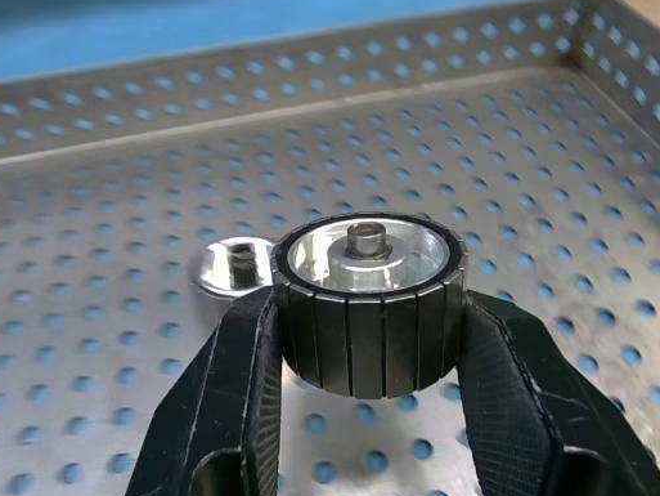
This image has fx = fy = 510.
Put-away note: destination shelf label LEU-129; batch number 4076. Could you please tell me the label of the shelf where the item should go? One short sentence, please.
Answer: The item should go to the shelf labelled LEU-129.
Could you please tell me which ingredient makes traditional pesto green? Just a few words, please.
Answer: Fresh basil leaves
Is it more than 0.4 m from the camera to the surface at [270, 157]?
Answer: No.
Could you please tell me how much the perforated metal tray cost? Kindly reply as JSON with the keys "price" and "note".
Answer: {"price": null, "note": "The price can't be told from the photo."}
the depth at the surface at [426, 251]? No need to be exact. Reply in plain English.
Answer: The distance from the camera to the surface at [426, 251] is 0.10 m.
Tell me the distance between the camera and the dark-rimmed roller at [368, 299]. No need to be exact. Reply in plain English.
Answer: The dark-rimmed roller at [368, 299] sits 0.08 m from the camera.
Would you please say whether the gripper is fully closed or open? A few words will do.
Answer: Open, with its fingers apart
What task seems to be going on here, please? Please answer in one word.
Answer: Grasping
